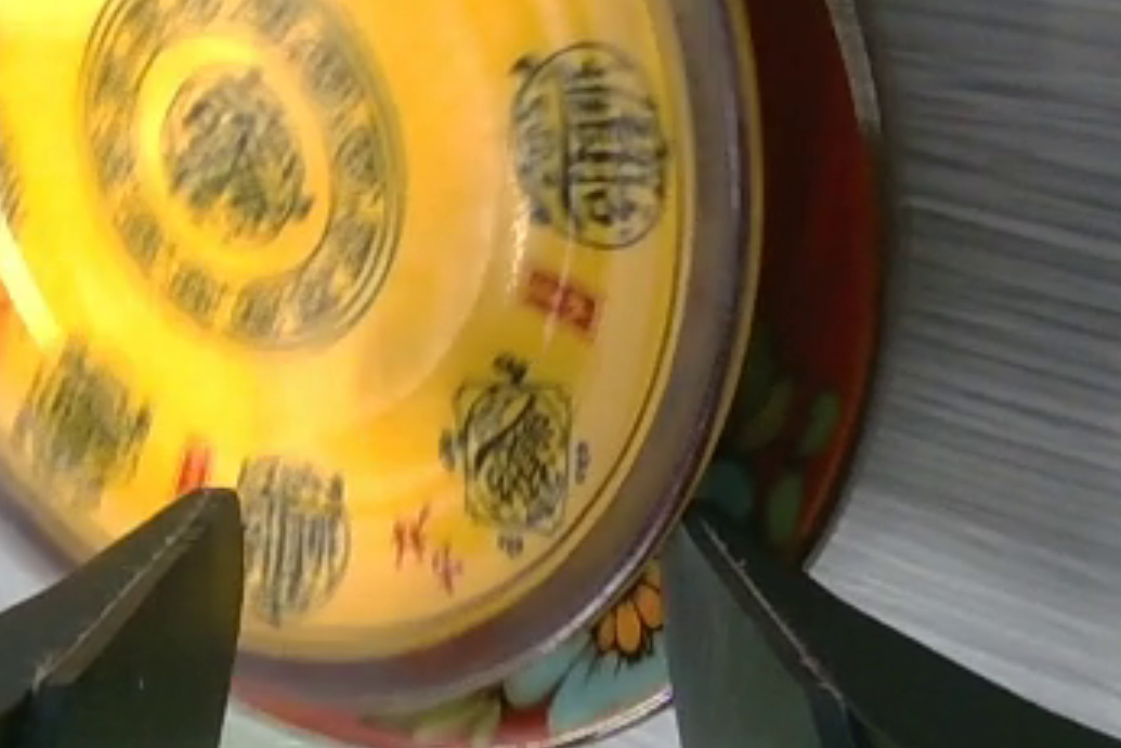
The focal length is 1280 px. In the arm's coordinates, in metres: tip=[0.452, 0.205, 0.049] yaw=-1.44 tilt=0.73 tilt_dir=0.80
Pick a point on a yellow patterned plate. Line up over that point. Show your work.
Yellow patterned plate: pixel (264, 47)
Going straight down, the gripper lands at: (472, 497)
Offset right in the picture ≈ -0.032 m
Offset up in the picture ≈ 0.052 m
Picture right, in the arm's axes = (cos(yaw), sin(yaw)) = (cos(-1.44), sin(-1.44)) = (0.130, -0.991)
Picture up, in the arm's axes = (-sin(yaw), cos(yaw)) = (0.991, 0.130)
Move = offset right × picture right + offset up × picture up = -0.032 × (0.130, -0.991) + 0.052 × (0.991, 0.130) = (0.047, 0.038) m
New position = tip + move = (0.452, 0.205) + (0.047, 0.038) = (0.499, 0.243) m
Length of the move = √(0.047² + 0.038²) = 0.060 m
Lined up before moving (within 0.02 m)? 0.060 ≥ 0.02, so no
